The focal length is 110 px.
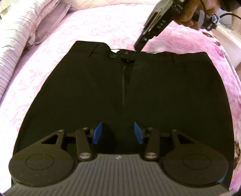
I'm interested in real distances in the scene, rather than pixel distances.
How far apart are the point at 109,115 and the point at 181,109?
115 mm

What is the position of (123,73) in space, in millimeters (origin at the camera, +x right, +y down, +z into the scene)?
(8, -49, 214)

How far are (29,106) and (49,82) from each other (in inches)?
4.29

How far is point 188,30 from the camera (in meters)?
0.321

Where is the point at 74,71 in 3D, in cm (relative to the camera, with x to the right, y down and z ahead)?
(-9.8, -5.7, 22.5)

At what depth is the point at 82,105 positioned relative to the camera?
0.184m

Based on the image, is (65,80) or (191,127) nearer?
(191,127)

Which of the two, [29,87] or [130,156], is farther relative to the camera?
[29,87]

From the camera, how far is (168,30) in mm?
326

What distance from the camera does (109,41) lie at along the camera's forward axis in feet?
1.050

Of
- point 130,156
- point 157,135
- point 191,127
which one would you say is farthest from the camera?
point 191,127

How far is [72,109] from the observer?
0.593 feet

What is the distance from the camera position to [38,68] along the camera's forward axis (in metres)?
0.308

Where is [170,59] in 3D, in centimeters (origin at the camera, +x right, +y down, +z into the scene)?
(11.0, -8.2, 21.1)

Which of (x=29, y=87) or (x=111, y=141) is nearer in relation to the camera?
(x=111, y=141)

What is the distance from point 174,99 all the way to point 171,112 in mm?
23

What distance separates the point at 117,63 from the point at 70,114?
0.457 ft

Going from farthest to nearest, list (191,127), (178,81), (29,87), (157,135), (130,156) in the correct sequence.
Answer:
(29,87), (178,81), (191,127), (157,135), (130,156)

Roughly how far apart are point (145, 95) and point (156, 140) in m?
0.108

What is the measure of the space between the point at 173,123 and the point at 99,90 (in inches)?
5.27

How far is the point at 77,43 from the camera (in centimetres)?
27.9

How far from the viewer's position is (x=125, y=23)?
0.375 m

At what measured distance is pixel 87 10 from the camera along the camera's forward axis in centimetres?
52.5
